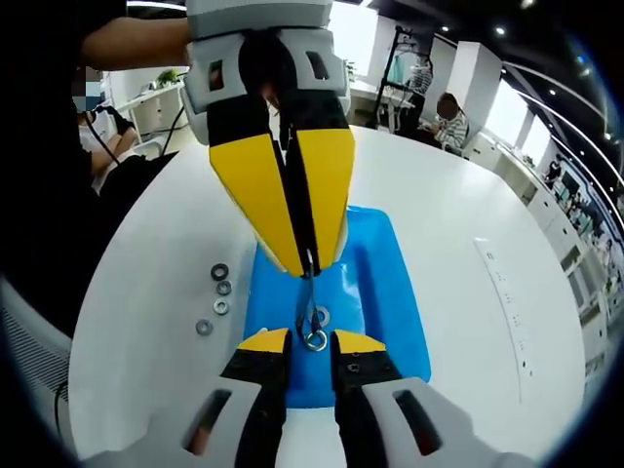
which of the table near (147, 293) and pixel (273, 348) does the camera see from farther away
the table near (147, 293)
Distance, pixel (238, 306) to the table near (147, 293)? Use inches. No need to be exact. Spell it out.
four inches
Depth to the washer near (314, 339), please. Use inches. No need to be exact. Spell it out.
six inches
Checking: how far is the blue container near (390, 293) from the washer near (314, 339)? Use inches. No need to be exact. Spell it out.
three inches
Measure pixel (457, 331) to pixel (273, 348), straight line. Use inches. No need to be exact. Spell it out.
eight inches
